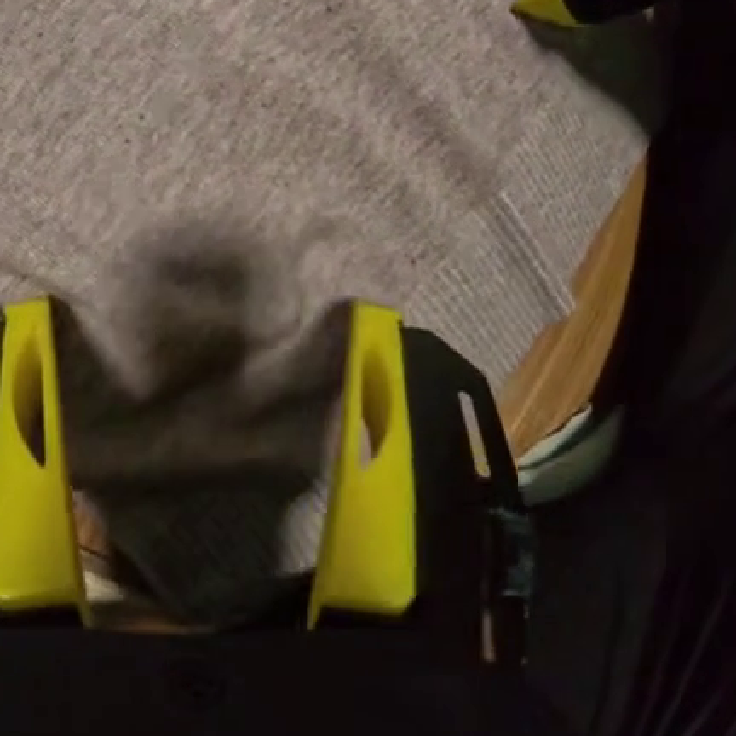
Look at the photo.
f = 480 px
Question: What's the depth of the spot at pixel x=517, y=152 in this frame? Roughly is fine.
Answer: Roughly 28 centimetres.

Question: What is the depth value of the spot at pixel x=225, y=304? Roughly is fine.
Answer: Depth: 22 centimetres.

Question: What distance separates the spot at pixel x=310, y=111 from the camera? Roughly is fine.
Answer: About 22 centimetres from the camera.

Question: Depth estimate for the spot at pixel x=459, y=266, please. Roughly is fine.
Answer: It's roughly 28 centimetres from the lens.

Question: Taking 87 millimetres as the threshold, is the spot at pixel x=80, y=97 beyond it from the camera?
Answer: yes

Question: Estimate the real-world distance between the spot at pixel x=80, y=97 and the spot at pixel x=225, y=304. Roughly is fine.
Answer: The distance is about 12 centimetres.

